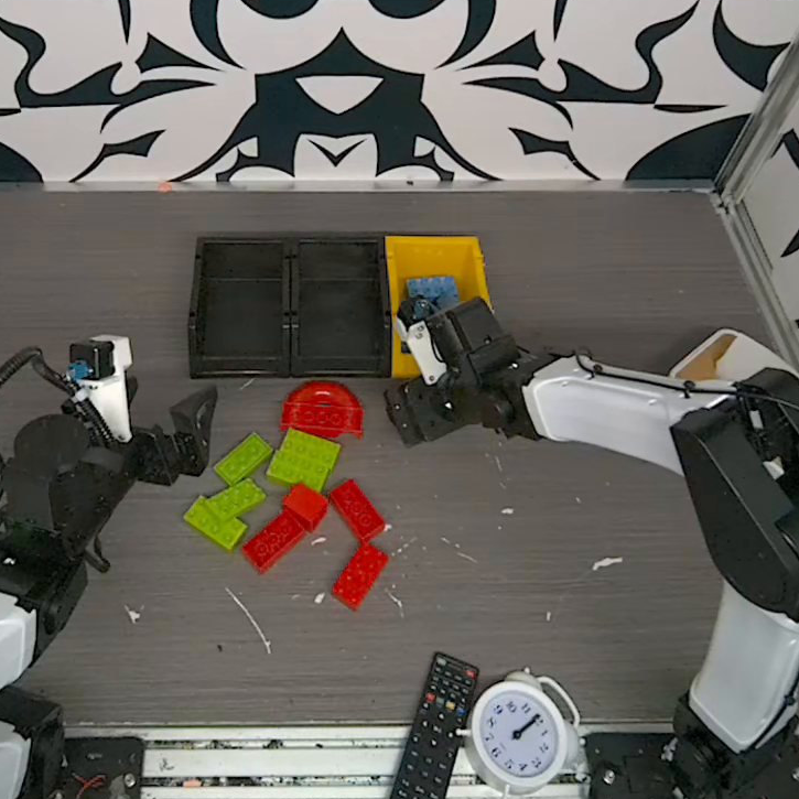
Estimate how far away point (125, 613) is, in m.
0.86
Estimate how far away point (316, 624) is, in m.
0.85
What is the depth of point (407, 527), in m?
0.92
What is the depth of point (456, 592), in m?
0.88
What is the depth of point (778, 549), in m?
0.49
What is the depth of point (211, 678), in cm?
81.6
